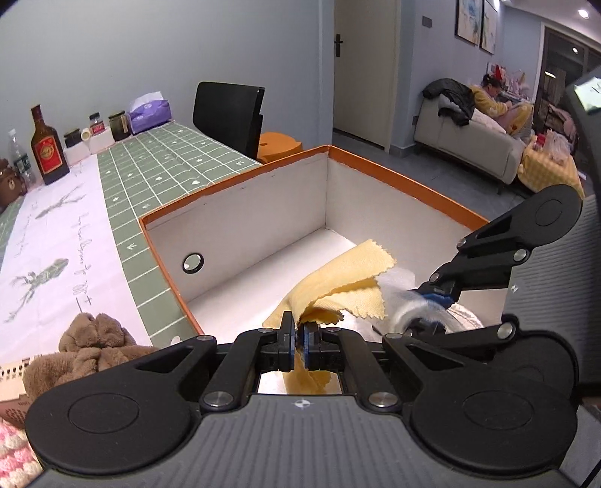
how far away is the brown plush cloth from the camera in this shot
[centimetres] Just the number.
18.0
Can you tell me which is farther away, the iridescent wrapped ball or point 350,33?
No iridescent wrapped ball in this image.
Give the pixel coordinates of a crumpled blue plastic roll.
Can't see any crumpled blue plastic roll.
Tell me which of point 197,269 and point 181,164 is more distant from the lens.
point 181,164
Where in the image do you see a yellow cloth, and how far from the camera (in centimetres)?
346,277, 12.9 centimeters
If you stretched a string from point 98,279 straight to the purple tissue pack at 150,112, how long would it be? [centimetres] Just the number.
72.9
What's the length of the vector from the orange-rimmed white box at 240,233 to point 94,252? [centimetres] Just the number.
25.8
what is distance of point 353,151 to the camera
[centimetres] Just the number.
234.6
